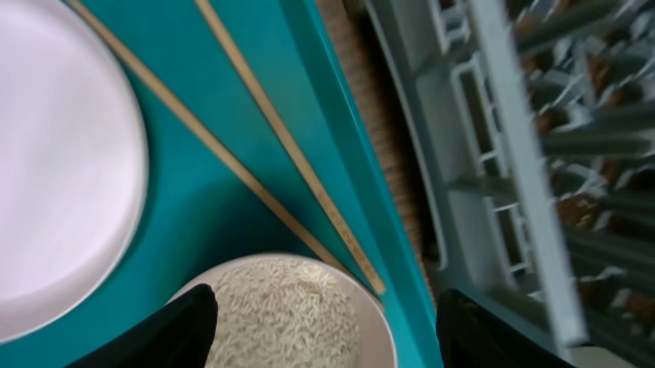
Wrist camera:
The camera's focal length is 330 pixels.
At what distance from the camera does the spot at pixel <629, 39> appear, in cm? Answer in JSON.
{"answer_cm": 19.7}
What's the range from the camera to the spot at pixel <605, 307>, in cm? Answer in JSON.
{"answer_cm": 21.7}
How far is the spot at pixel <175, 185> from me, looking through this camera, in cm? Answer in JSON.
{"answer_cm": 18.7}
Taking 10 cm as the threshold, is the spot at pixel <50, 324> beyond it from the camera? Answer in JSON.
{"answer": true}
